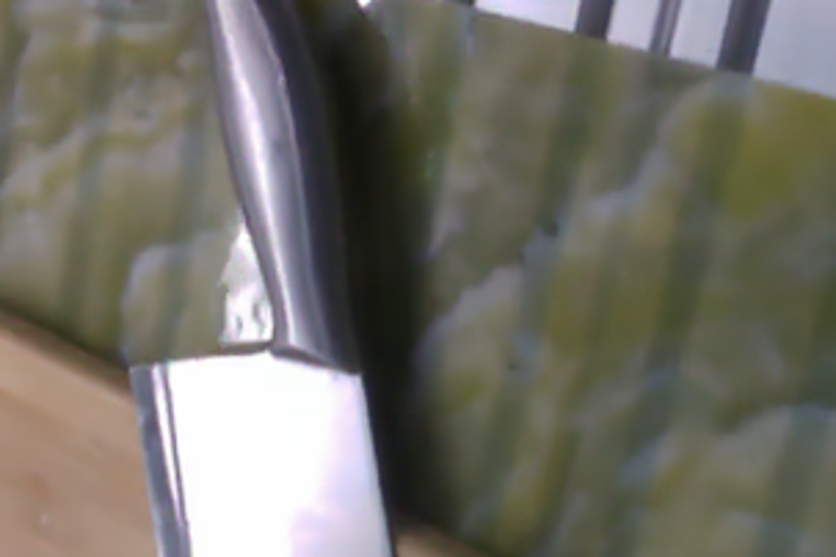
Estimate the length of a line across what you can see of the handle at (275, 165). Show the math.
Physical size ≈ 2.9 cm
Edges: (231, 174), (331, 154)
Size in the image = √((331 - 231)² + (174 - 154)²) = 102 px
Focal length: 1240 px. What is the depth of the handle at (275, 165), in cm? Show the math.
Distance from the camera = focal length · physical size / size in the image = 1240 · 2.9 / 102 = 35.3 cm
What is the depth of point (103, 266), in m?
0.396
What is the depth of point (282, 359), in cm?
34.5
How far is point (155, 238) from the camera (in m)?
0.386
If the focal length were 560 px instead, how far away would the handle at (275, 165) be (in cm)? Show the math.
Distance from the camera = focal length · physical size / size in the image = 560 · 2.9 / 102 = 15.9 cm
